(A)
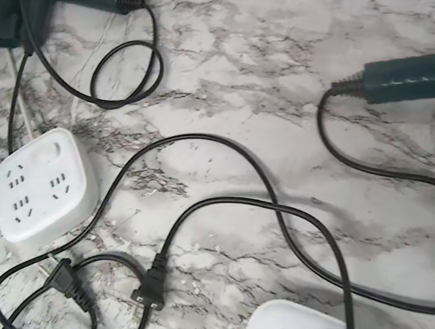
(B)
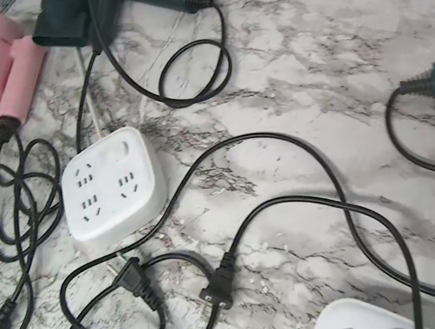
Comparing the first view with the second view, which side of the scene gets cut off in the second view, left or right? right
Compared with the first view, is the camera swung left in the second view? yes
